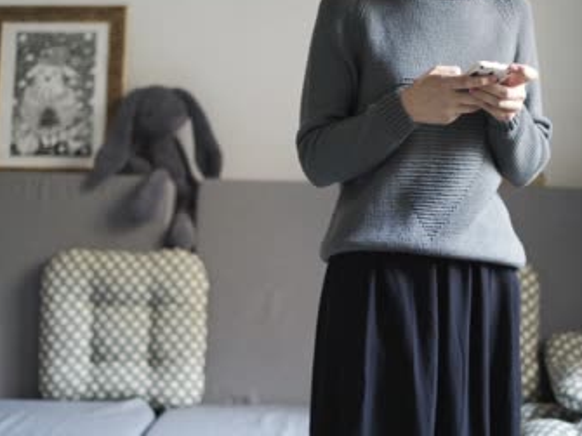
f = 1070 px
Estimate how far from the lens the spot at pixel (242, 353) is. 245 centimetres
Could you estimate how far the stuffed bunny toy @ (160, 155) is from the camera? 256 centimetres
Distance of the polka dot cushion @ (124, 327) from the lens? 243 centimetres
What's farther from the viewpoint: the spot at pixel (353, 290) or the spot at pixel (183, 343)? the spot at pixel (183, 343)
What's the spatial distance between the polka dot cushion @ (124, 327) and the stuffed bunny toy @ (160, 155)? 42 centimetres
depth of the framed picture @ (49, 85) 270 centimetres
